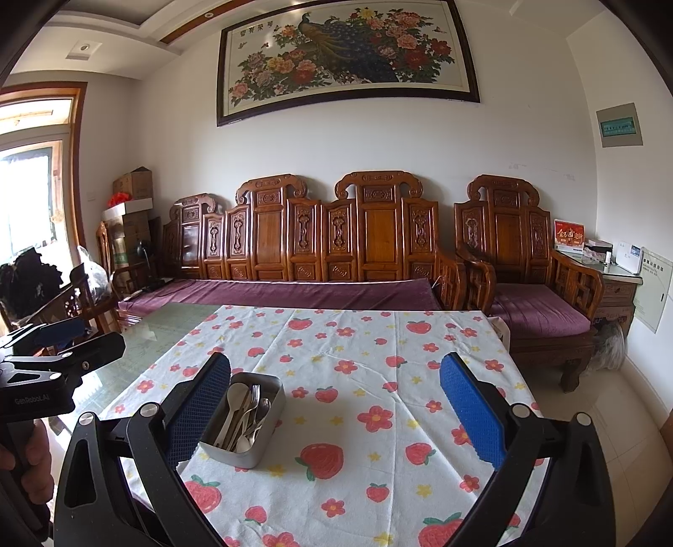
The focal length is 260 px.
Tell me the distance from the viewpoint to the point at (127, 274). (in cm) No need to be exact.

148

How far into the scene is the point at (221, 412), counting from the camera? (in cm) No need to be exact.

45

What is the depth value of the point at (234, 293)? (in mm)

1451

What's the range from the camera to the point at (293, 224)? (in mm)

1578

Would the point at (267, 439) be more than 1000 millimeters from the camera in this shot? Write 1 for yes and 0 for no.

0

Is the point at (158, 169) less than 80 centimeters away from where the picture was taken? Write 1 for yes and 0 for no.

0

